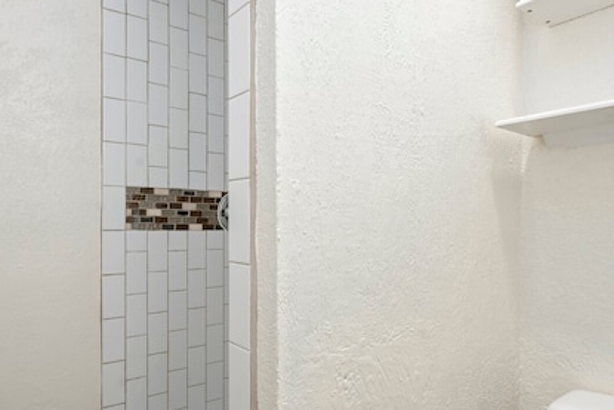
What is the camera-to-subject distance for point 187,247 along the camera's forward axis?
1.72m

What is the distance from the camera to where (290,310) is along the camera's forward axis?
700mm

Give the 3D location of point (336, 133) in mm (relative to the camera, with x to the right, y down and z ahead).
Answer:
(51, -121, 761)

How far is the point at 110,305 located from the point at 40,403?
349mm

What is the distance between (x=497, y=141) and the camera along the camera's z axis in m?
1.04

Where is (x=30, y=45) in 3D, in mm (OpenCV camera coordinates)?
(-848, -488, 1380)

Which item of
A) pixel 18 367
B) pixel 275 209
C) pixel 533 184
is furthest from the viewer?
pixel 18 367

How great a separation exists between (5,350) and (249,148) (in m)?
1.12

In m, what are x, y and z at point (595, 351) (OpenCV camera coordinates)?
(0.64, 0.33, 0.96)

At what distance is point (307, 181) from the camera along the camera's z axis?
725 mm

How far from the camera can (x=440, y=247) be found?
35.8 inches

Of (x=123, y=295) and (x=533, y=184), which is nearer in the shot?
(x=533, y=184)

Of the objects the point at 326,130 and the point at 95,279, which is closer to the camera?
the point at 326,130

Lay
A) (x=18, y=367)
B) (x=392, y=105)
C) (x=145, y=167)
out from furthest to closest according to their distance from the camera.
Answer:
(x=145, y=167) > (x=18, y=367) > (x=392, y=105)

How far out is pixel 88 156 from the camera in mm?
1483

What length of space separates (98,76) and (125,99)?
0.11 metres

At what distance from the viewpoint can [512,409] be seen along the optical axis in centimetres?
107

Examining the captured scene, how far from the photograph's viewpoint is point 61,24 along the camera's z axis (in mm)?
1439

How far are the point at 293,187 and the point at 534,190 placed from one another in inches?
27.1

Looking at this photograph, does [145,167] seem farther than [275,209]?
Yes

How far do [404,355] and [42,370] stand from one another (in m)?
1.18

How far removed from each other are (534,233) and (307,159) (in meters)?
0.68

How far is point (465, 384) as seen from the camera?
955 millimetres
